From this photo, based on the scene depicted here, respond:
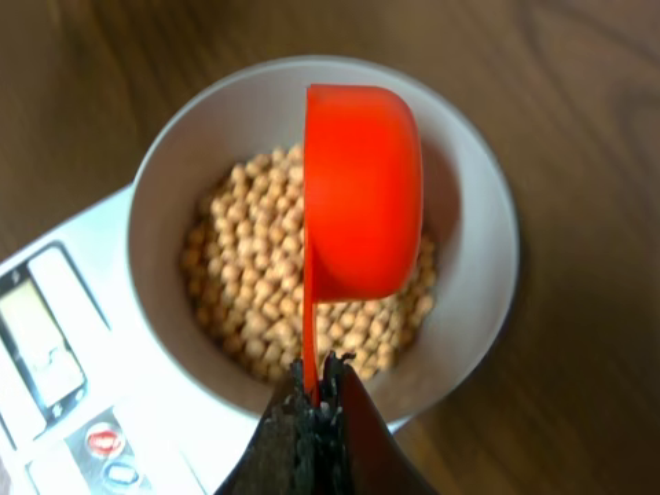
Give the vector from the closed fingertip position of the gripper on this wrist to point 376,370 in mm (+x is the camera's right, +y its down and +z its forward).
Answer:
(21, 9, 65)

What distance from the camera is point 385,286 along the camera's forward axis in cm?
11.5

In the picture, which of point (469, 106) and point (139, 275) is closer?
point (139, 275)

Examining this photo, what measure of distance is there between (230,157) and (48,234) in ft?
0.305

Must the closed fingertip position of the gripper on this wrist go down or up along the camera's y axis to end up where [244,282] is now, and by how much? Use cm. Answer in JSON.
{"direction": "up", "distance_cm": 2.2}

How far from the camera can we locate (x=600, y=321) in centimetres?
22.8

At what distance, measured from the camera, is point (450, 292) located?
162 millimetres

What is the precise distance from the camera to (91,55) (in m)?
0.241

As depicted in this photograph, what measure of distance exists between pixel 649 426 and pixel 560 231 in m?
0.100

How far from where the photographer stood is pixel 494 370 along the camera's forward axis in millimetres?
215

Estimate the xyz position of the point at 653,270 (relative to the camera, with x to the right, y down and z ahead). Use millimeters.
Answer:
(168, 12, 239)

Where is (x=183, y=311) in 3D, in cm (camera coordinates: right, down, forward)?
(-4.8, 2.1, 14.4)

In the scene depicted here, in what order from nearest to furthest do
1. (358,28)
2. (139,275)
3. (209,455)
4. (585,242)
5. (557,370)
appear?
(139,275) < (209,455) < (557,370) < (585,242) < (358,28)

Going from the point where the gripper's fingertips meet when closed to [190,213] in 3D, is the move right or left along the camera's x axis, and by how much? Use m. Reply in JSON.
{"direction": "left", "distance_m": 0.046}

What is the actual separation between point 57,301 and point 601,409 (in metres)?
0.251

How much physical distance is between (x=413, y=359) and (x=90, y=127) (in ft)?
0.657

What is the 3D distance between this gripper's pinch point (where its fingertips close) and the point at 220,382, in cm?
4.2

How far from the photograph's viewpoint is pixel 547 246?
23.7 cm

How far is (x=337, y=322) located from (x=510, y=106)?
0.579ft

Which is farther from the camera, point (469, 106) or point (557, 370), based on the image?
point (469, 106)

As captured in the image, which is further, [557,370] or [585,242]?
[585,242]

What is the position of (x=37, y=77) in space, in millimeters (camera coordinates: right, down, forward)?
(-160, -93, 234)

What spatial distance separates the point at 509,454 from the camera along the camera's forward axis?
20.5 cm

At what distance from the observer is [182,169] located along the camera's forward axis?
0.152 m

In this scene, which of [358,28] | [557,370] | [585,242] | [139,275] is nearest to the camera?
[139,275]

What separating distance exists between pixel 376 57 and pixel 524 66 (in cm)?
8.9

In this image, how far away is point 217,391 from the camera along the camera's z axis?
12.0cm
